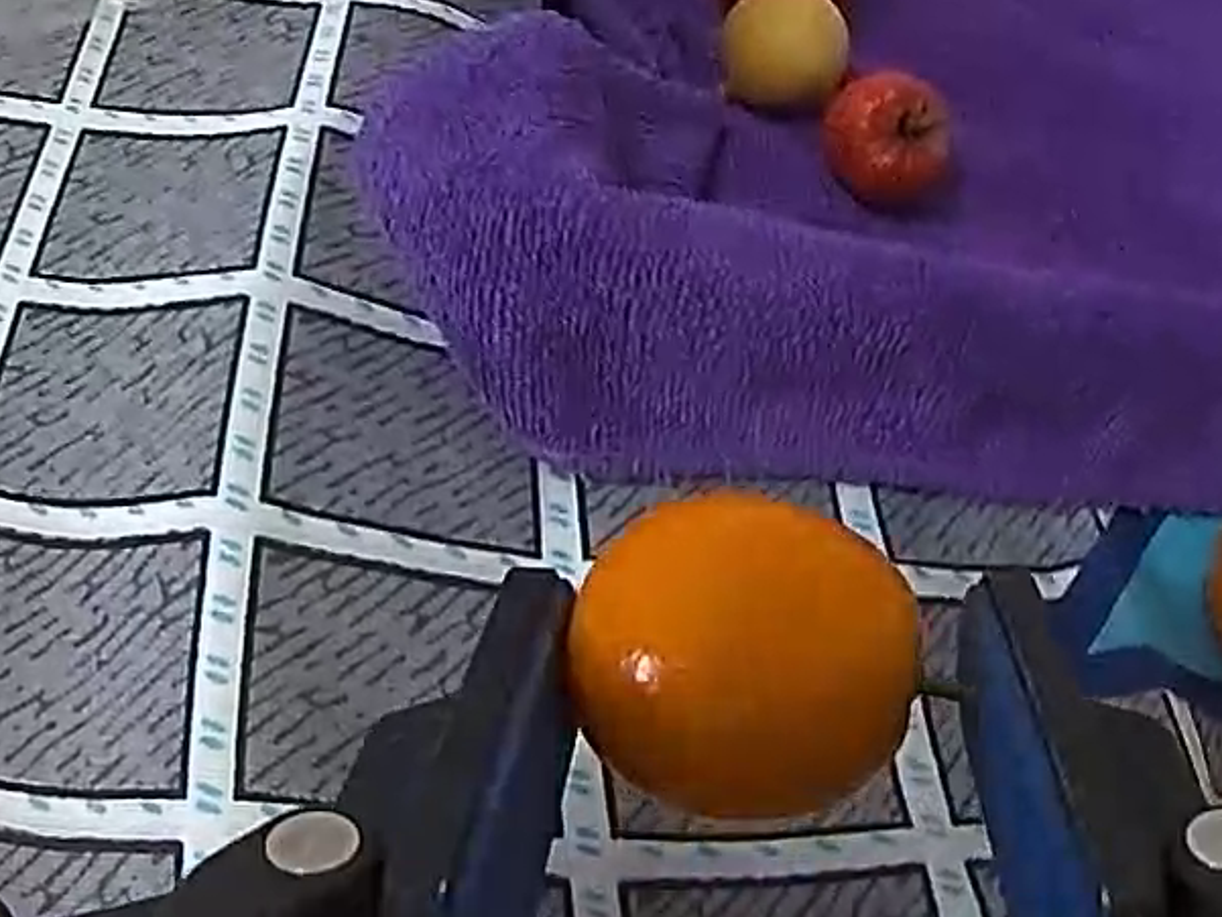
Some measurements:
(1) Moving sideways, through which edge could the tray at (991, 381) leave the frame after the shorter trip: left or right?
Solution: right
(2) Were the tray at (991, 381) exchanged with an item placed at the very middle of the picture, in which direction, left or right, would the item be carried?
Solution: right
